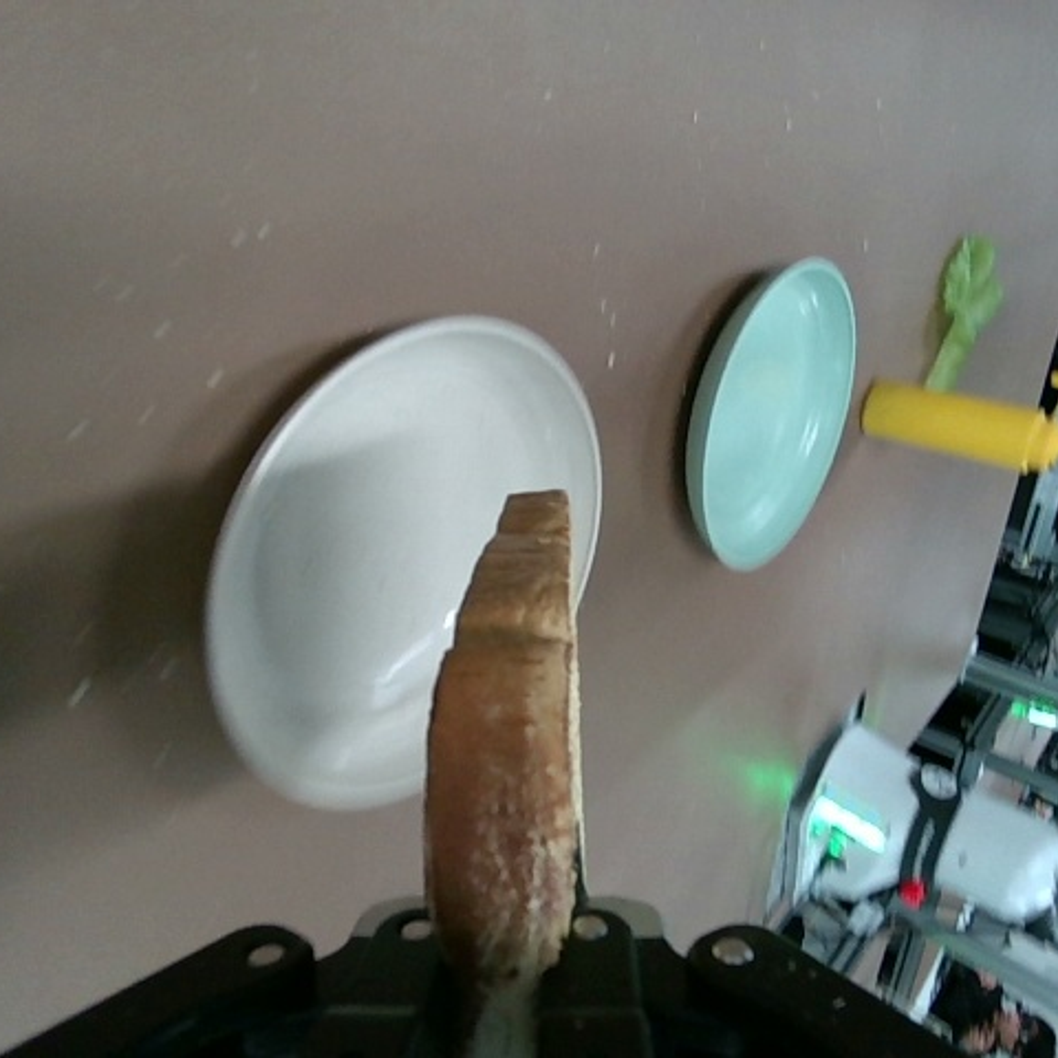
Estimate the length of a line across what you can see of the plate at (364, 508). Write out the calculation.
True span: about 20.2 cm
Edges: (234, 743), (557, 358)
Apparent span = sqrt((557 - 234)^2 + (743 - 358)^2) = 503 px
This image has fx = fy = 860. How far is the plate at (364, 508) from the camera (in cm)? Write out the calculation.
Distance from the camera = focal length * true span / apparent span = 860 * 20.2 / 503 = 34.5 cm
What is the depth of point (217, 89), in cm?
25.0
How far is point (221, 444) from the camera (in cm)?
28.5
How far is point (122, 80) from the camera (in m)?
0.230
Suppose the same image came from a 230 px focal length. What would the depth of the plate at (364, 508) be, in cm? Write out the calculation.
Distance from the camera = focal length * true span / apparent span = 230 * 20.2 / 503 = 9.2 cm
